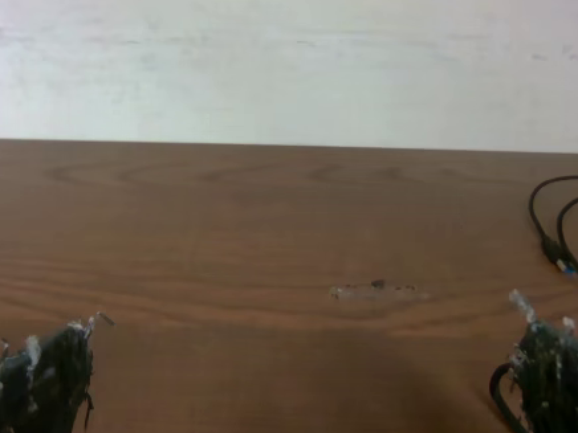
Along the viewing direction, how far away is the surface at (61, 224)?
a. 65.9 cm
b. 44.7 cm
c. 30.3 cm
b
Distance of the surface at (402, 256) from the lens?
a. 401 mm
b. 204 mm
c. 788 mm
a
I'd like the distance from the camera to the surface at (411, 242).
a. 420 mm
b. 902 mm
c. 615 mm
a
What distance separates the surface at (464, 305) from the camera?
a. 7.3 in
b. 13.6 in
b
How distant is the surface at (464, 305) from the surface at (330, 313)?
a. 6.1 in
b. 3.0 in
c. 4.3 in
c
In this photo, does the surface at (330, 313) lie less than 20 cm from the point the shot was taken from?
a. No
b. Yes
a
